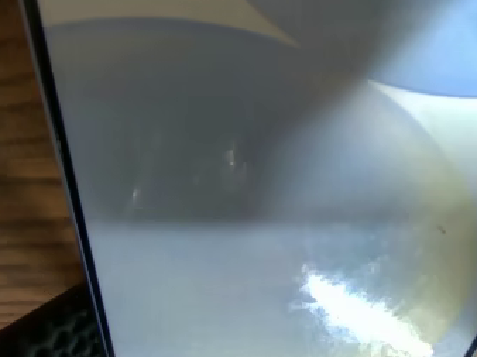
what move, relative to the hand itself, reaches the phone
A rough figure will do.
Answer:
right 1 cm, up 6 cm, back 1 cm
